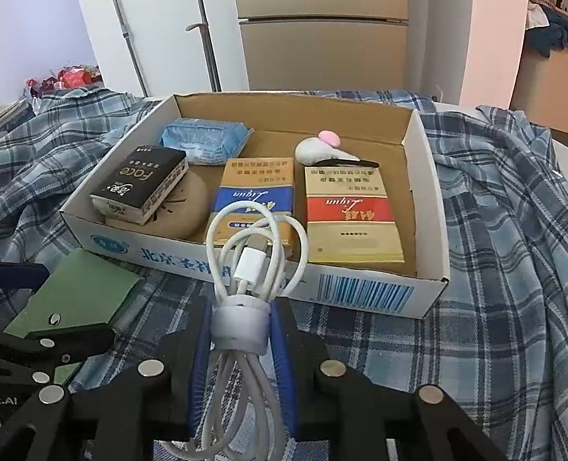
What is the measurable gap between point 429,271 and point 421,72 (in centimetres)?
157.5

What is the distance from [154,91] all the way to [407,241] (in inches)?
68.16

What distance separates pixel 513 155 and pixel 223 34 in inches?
58.08

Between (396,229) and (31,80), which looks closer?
(396,229)

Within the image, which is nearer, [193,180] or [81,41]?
[193,180]

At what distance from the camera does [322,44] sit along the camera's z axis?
2.915 feet

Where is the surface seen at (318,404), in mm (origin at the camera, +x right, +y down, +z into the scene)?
(10, 43, 73)

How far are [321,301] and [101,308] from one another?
0.132 meters

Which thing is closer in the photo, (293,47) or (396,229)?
(396,229)

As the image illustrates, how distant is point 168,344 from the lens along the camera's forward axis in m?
0.089

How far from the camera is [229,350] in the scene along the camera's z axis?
116 mm

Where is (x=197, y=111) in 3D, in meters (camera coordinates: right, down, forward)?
(-0.087, -0.122, 0.313)

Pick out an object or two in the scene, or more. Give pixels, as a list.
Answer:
- coiled white cable (256, 260)

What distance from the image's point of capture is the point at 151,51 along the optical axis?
1390 mm

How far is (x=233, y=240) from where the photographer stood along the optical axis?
0.145m

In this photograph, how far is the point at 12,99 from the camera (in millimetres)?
1910

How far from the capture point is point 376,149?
28.9 centimetres

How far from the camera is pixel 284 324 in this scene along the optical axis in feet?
0.339
